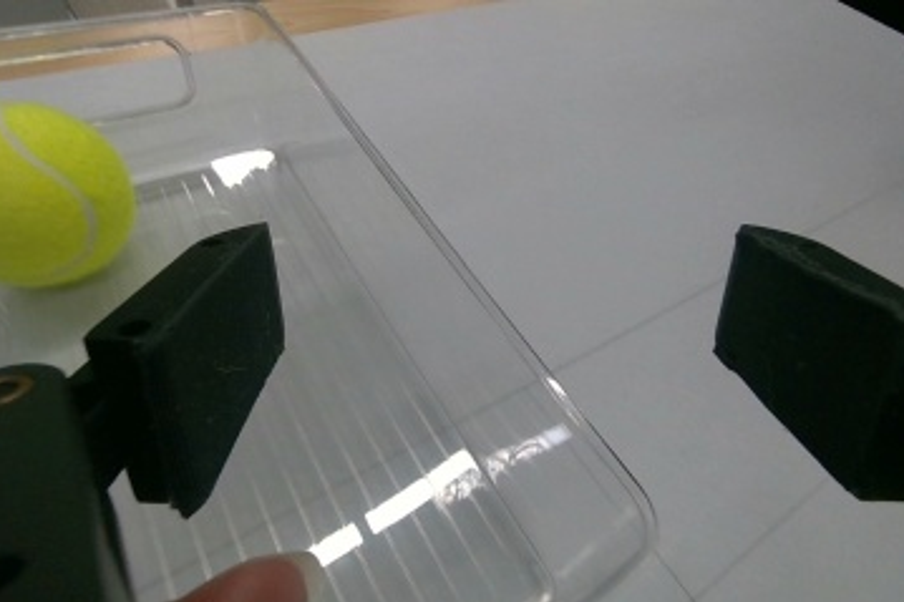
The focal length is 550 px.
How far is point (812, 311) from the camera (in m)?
0.080
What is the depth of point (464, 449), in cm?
19.7
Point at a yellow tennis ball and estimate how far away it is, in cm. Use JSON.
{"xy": [23, 190], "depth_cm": 18.1}
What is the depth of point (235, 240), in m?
0.091
